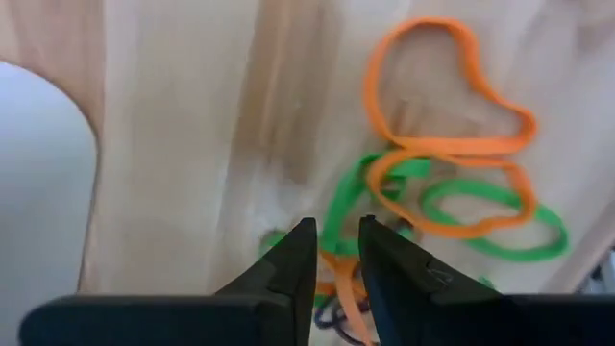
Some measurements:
From the camera's viewpoint, the closer of pixel (108, 88) and pixel (252, 209) is pixel (108, 88).
The range from the camera to pixel (142, 225) is 0.125 m.
From the lens, pixel (69, 234) is about 0.123 m away.
Pixel (430, 50) appears at a camera distance of 0.106 m.
From the lens, pixel (118, 148) is about 0.110 m away.
Pixel (76, 20) has a depth from the camera of 0.092 m.
The direct distance between pixel (142, 225) and pixel (430, 50) works out to 0.127 m.
